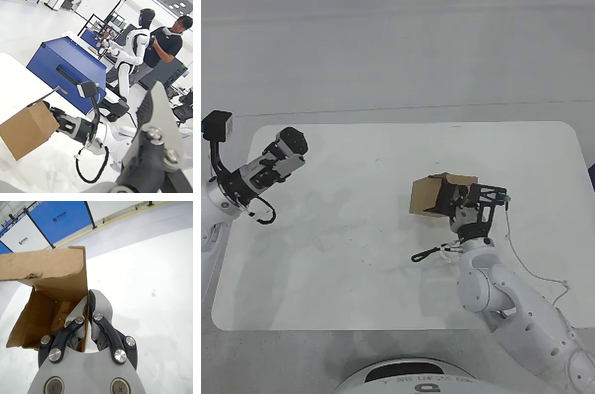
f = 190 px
Q: The point at (60, 20) closer than the carton at (28, 129)? Return JSON.
A: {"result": false}
Q: Where along the depth axis is the point at (7, 13), counting from the camera (metres)? Roughly is fine. Return JSON.
A: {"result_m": 3.6}
Q: How much distance separates the camera from the point at (181, 9) (metres)? Roughly is fine. Return JSON.
A: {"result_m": 6.9}
